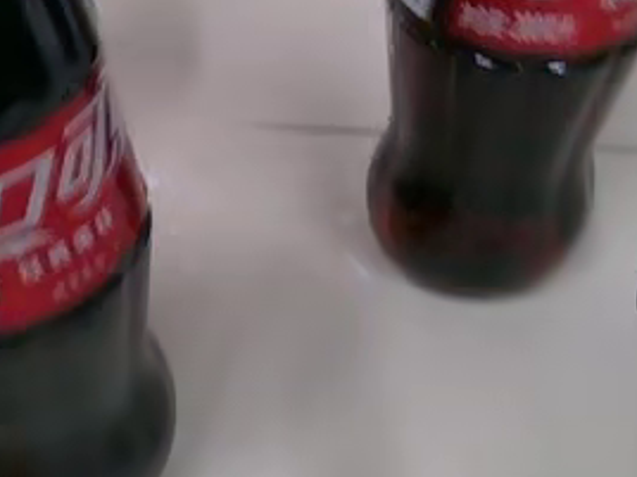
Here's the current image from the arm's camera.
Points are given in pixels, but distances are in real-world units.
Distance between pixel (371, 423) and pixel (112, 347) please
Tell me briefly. It comes to 3.2 inches.
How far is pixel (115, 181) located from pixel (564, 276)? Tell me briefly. Best guess: 6.0 inches.
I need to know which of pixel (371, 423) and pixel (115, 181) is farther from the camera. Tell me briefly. Probably pixel (371, 423).
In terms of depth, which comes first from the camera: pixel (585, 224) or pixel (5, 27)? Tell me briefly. Pixel (5, 27) is closer.
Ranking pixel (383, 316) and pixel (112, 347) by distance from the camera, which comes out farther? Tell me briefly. Pixel (383, 316) lies farther out.
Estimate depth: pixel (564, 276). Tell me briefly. 10.4 inches.
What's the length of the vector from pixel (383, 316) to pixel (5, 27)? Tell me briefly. roughly 5.9 inches
